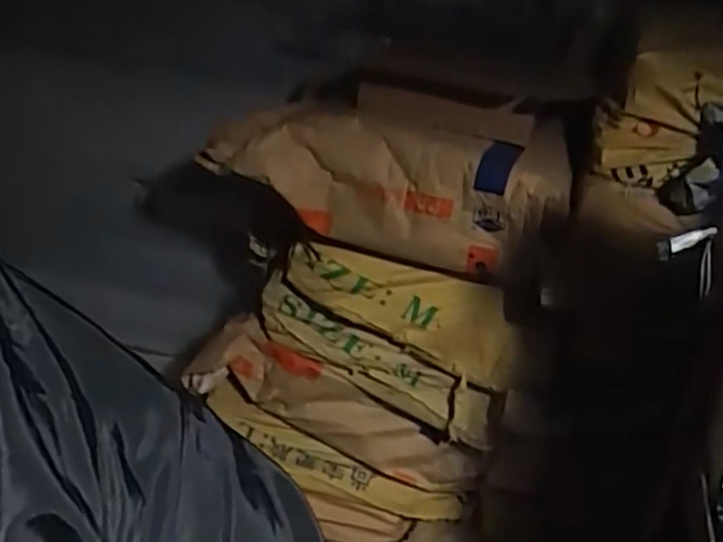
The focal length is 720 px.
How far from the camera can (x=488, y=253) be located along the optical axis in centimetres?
102.9

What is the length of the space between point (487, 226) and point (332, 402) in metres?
0.487

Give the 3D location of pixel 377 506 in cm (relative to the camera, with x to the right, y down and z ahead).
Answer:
(3.1, 44.9, 137.3)

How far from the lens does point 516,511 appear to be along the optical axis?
1205 mm

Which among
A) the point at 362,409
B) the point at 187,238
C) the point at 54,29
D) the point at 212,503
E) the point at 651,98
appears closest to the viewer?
the point at 212,503

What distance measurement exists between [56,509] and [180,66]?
4.630 ft

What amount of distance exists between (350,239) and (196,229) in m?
0.784

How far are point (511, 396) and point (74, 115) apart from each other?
4.053ft

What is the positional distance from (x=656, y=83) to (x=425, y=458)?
73.6 centimetres

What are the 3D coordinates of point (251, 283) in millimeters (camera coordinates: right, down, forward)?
(-266, 31, 1774)

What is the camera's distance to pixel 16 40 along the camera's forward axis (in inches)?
65.35

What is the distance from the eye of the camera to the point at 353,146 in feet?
3.380

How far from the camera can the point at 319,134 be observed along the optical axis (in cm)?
104.3

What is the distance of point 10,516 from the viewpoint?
0.196m

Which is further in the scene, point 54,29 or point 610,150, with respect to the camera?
point 54,29

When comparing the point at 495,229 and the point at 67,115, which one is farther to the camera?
the point at 67,115

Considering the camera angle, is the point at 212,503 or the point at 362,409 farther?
the point at 362,409

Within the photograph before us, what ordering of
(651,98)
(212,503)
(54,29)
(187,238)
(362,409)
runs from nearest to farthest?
1. (212,503)
2. (651,98)
3. (362,409)
4. (54,29)
5. (187,238)

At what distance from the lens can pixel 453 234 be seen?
1027 millimetres

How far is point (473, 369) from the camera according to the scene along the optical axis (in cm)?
110.3

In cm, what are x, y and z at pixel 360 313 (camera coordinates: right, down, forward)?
(-0.1, 6.7, 113.6)

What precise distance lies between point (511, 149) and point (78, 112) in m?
1.115

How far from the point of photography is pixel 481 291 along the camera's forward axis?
1.078 meters
